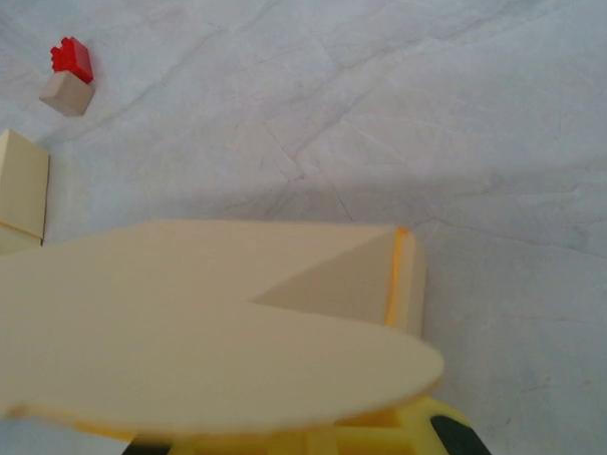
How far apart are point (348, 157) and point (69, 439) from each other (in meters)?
0.240

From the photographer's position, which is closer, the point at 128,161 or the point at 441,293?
the point at 441,293

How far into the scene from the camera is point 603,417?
142 mm

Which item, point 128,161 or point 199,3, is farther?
point 199,3

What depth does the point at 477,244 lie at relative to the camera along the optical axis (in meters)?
0.183

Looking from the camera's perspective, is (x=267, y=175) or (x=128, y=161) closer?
(x=267, y=175)

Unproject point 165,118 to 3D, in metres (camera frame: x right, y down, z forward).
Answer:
(-0.114, -0.090, 0.323)

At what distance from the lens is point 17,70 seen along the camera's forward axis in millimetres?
496

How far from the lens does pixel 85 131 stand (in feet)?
1.212

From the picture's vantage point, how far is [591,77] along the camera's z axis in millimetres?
189

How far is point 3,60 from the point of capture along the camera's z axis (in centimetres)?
53.1

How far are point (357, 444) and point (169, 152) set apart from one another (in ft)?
0.936

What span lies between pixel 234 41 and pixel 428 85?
17.7cm

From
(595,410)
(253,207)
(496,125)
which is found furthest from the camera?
(253,207)

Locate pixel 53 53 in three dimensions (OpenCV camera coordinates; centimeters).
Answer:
(-26.7, -18.6, 41.2)

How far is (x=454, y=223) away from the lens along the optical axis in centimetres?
19.0

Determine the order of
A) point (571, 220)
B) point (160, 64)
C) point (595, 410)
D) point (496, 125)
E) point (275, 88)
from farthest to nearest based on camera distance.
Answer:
1. point (160, 64)
2. point (275, 88)
3. point (496, 125)
4. point (571, 220)
5. point (595, 410)

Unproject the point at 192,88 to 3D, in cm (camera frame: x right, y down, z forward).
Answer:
(-9.2, -11.5, 32.3)

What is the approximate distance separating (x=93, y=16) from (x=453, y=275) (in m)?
0.503

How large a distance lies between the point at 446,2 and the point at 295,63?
105 millimetres

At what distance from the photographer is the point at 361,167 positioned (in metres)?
0.225

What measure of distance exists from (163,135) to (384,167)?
19.0cm

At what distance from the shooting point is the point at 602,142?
17.6cm
